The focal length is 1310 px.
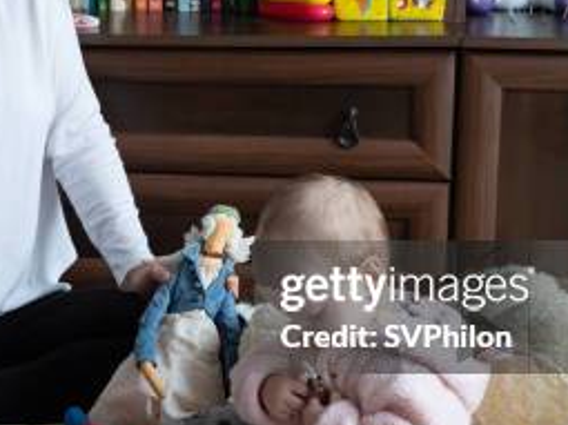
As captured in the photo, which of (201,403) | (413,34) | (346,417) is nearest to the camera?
(346,417)

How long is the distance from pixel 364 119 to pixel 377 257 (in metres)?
0.76

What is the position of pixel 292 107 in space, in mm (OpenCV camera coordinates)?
(13, -159, 1988)

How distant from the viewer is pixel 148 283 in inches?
61.0

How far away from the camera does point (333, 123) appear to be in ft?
6.52

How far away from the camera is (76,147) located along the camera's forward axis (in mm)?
1651

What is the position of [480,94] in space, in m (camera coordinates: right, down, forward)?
(0.29, -0.17, 1.96)

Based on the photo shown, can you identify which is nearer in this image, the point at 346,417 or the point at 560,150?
the point at 346,417

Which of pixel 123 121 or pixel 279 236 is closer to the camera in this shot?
pixel 279 236

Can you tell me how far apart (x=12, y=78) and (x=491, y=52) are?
0.74 metres

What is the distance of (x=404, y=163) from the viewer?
1.98m

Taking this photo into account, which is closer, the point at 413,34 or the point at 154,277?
the point at 154,277

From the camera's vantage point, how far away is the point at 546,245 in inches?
75.7

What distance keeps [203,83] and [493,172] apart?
45 cm

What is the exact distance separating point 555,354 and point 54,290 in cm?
76

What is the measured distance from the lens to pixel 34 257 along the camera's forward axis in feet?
5.52

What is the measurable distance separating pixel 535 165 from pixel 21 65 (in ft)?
2.66

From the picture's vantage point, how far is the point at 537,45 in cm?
194

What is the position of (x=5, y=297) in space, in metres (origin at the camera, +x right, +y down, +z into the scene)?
(-0.35, 0.11, 1.63)

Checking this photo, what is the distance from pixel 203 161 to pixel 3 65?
48 cm

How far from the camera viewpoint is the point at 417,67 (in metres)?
1.96

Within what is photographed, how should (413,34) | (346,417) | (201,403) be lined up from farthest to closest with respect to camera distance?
(413,34), (201,403), (346,417)

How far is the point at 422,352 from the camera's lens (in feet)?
3.61
